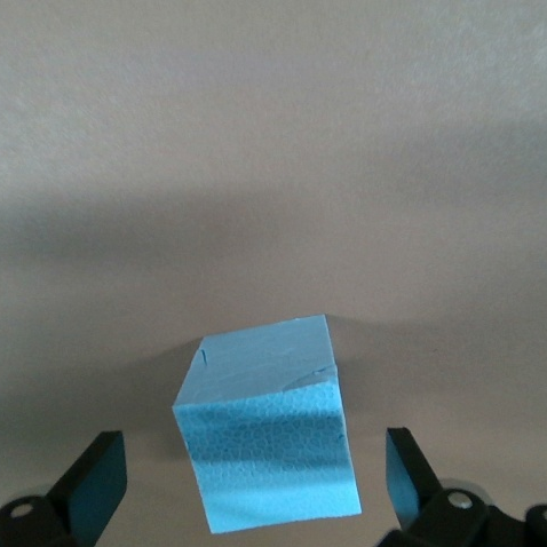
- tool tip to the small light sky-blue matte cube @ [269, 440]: 1.1 centimeters
